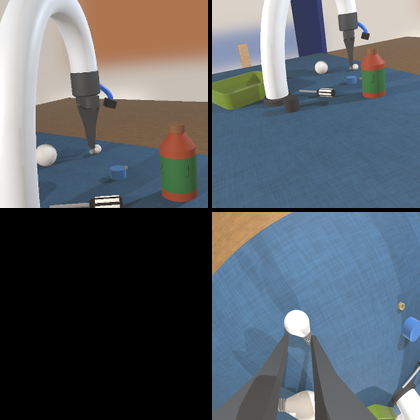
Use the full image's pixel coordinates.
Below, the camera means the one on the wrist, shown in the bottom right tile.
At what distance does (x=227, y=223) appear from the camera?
48.1 centimetres

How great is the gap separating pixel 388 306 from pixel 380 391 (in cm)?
21.2

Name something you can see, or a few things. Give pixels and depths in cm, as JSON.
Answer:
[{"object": "nut", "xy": [402, 306], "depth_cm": 13.7}, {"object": "bulb", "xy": [298, 325], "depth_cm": 10.4}, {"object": "cylinder", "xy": [411, 329], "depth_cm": 13.1}]

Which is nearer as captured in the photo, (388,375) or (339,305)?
(339,305)

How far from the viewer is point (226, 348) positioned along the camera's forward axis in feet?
0.431

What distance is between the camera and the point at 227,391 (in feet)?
0.546

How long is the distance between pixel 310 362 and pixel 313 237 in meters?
0.155

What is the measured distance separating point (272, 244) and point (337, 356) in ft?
0.525

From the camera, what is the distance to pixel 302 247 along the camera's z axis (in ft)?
0.344

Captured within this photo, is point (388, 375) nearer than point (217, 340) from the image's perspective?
No

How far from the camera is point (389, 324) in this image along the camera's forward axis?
0.146 metres

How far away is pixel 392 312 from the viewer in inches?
5.53

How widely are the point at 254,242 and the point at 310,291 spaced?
0.280 ft

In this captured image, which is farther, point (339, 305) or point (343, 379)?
point (343, 379)

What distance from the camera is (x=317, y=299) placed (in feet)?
0.407

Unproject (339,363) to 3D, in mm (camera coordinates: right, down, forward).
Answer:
(36, 68, 156)

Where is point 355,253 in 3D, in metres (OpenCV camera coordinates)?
(0.048, -0.070, 0.112)

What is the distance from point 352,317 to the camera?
13.6 cm
